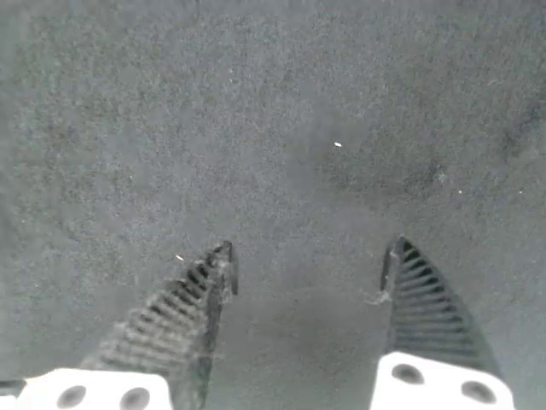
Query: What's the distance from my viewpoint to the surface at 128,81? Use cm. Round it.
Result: The depth is 15 centimetres.
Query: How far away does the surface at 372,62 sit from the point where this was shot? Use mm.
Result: Around 152 millimetres.
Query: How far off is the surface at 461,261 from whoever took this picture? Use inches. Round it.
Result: That's 7 inches.
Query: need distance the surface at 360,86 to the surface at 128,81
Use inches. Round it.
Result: About 4 inches, straight-line.
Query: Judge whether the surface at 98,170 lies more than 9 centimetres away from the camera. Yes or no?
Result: yes
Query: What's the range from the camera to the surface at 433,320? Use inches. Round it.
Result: Somewhere near 4 inches.
